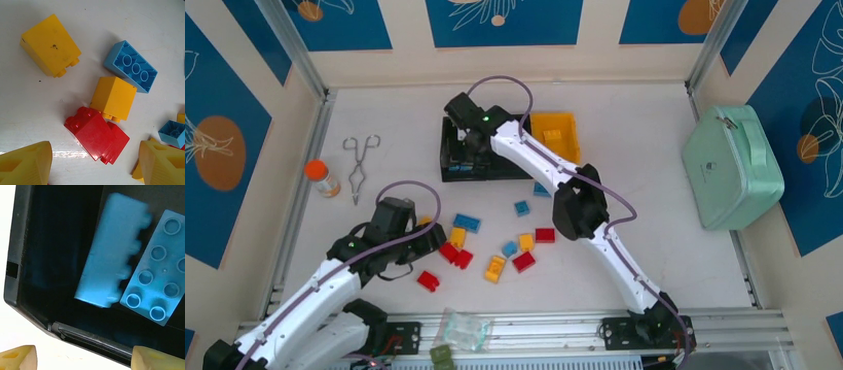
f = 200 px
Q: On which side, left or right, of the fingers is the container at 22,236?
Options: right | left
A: left
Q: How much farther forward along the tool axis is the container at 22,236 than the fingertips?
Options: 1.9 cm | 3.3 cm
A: 1.9 cm
